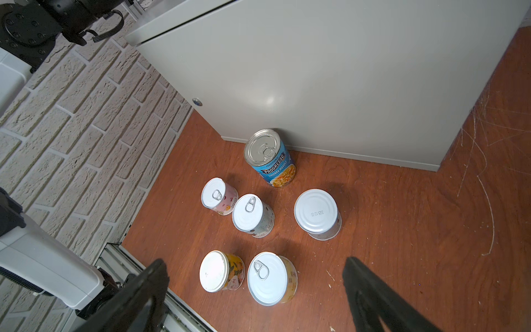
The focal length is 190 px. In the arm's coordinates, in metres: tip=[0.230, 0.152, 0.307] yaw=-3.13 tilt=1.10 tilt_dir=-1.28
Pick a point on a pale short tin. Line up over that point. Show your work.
Pale short tin: pixel (253, 216)
Going straight down, the gripper lands at: (334, 281)
Offset right in the picture ≈ -0.129 m
Offset up in the picture ≈ 0.110 m
Picture right, in the arm's axes = (cos(yaw), sin(yaw)) = (cos(-3.13), sin(-3.13)) = (-1.000, -0.012)
Picture up, in the arm's axes = (-sin(yaw), cos(yaw)) = (0.012, -1.000)
Move = offset right * picture right + offset up * picture up = -0.129 * (-1.000, -0.012) + 0.110 * (0.012, -1.000) = (0.130, -0.108) m
Target = tip + move = (0.230, 0.152) + (0.130, -0.108) = (0.360, 0.044) m
Distance to move = sqrt(0.130^2 + (-0.108)^2) = 0.169 m
Already lined up (within 0.02 m)? 0.169 >= 0.02, so no
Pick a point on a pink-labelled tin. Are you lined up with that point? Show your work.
Pink-labelled tin: pixel (218, 195)
Going straight down, the gripper lands at: (334, 281)
Offset right in the picture ≈ -0.225 m
Offset up in the picture ≈ 0.173 m
Picture right, in the arm's axes = (cos(yaw), sin(yaw)) = (cos(-3.13), sin(-3.13)) = (-1.000, -0.012)
Picture up, in the arm's axes = (-sin(yaw), cos(yaw)) = (0.012, -1.000)
Move = offset right * picture right + offset up * picture up = -0.225 * (-1.000, -0.012) + 0.173 * (0.012, -1.000) = (0.227, -0.170) m
Target = tip + move = (0.230, 0.152) + (0.227, -0.170) = (0.457, -0.018) m
Distance to move = sqrt(0.227^2 + (-0.170)^2) = 0.284 m
Lined up (within 0.02 m)? 0.284 >= 0.02, so no
